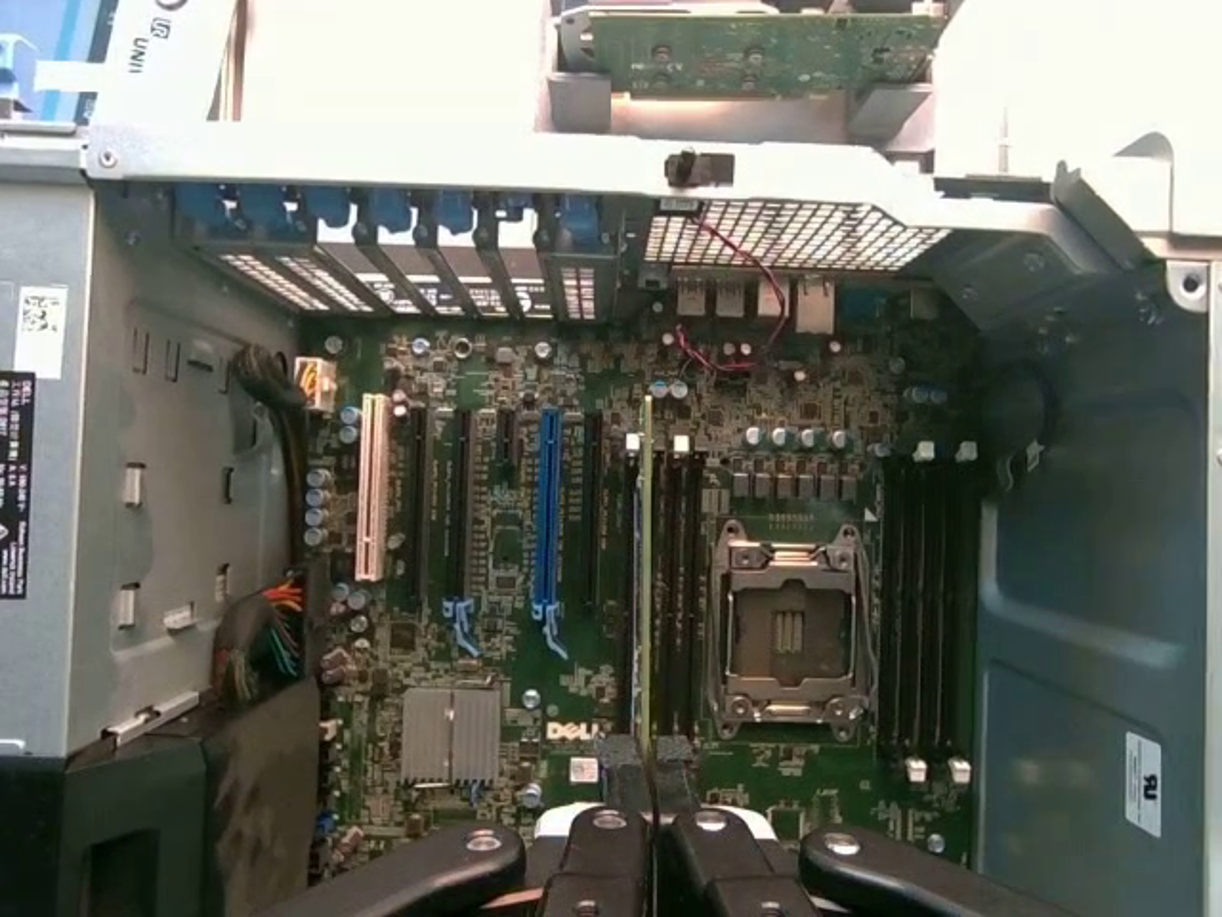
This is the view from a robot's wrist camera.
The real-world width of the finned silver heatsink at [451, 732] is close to 4.4 cm.
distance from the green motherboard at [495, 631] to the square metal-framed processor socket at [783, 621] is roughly 13.7 cm
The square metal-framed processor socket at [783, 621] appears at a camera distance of 35.6 cm.
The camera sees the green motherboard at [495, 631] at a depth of 35.6 cm.
